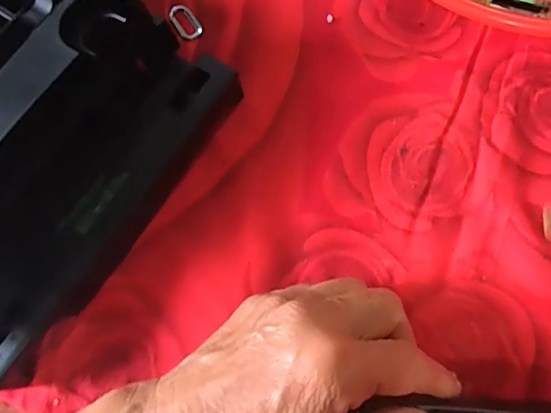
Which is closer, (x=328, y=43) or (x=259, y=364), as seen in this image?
(x=259, y=364)

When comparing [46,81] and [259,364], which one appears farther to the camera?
[46,81]

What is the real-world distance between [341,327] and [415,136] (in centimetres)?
13.1

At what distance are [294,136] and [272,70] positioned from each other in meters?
0.046

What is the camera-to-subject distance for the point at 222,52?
0.313 metres

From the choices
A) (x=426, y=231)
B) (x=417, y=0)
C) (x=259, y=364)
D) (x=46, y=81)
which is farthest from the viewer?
(x=417, y=0)

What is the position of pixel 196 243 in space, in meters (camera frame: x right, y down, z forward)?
(-0.043, 0.019, 0.284)

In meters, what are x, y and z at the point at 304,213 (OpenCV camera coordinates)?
(0.017, 0.003, 0.286)

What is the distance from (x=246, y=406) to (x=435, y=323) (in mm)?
116

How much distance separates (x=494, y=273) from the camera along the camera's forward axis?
0.270 meters

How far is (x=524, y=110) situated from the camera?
290 millimetres

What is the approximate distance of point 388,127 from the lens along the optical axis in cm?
29.6

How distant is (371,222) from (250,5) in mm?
159

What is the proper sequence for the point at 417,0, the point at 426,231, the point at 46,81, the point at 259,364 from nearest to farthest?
the point at 259,364, the point at 46,81, the point at 426,231, the point at 417,0

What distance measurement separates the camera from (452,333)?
26.4 cm

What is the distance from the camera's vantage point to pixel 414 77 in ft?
0.988

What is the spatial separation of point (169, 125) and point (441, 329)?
0.587 ft

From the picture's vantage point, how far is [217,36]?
318 mm

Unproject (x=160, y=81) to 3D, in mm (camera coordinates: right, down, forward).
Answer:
(-62, -69, 280)

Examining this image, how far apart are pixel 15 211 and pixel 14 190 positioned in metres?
0.012

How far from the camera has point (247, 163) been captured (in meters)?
0.294

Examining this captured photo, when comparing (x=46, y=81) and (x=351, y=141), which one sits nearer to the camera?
(x=46, y=81)

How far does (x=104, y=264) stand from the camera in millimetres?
274
